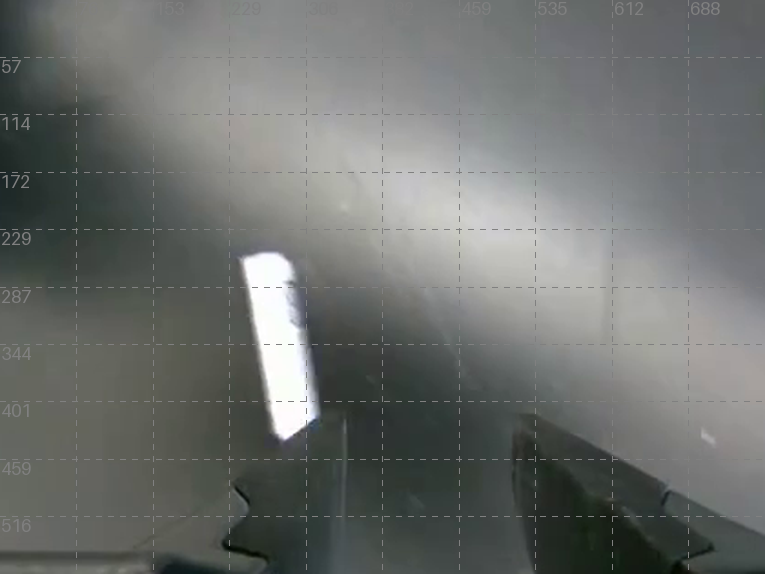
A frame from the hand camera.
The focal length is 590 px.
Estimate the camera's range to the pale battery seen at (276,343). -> 150 millimetres
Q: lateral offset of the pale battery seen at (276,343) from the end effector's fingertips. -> 35 millimetres to the left
